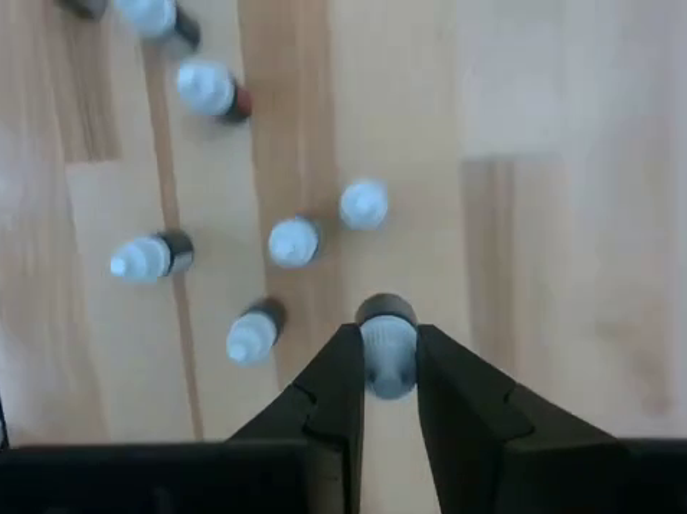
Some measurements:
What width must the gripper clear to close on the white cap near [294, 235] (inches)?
0.7 in.
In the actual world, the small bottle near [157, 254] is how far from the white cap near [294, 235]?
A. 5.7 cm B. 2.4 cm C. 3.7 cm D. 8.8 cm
A
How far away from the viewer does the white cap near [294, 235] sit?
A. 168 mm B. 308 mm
A
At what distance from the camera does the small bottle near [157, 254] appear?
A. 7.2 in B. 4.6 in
A
